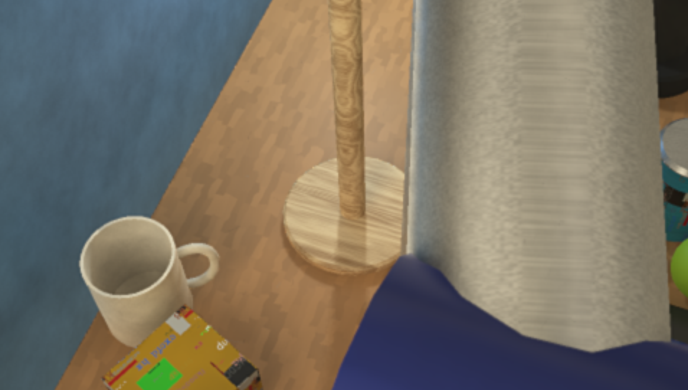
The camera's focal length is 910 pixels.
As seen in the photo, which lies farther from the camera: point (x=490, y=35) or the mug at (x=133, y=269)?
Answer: the mug at (x=133, y=269)
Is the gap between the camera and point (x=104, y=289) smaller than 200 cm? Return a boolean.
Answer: true
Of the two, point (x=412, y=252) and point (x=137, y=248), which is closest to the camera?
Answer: point (x=412, y=252)
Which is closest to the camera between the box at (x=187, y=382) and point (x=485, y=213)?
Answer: point (x=485, y=213)
